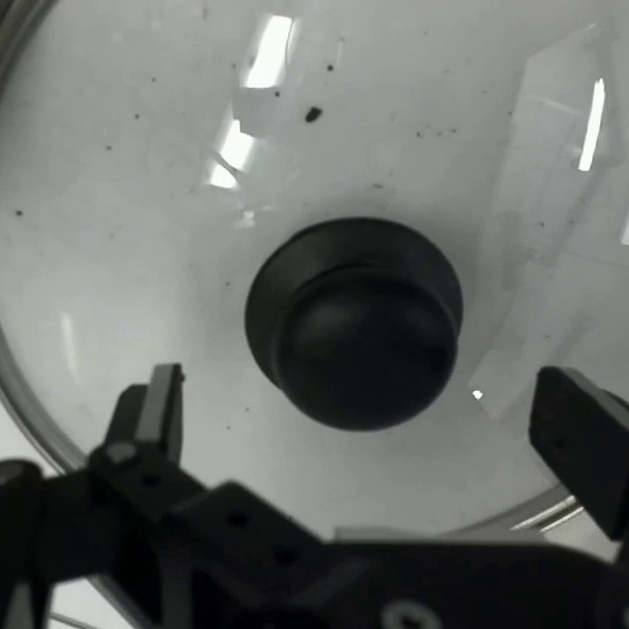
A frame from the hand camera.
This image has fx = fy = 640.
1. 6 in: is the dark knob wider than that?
nope
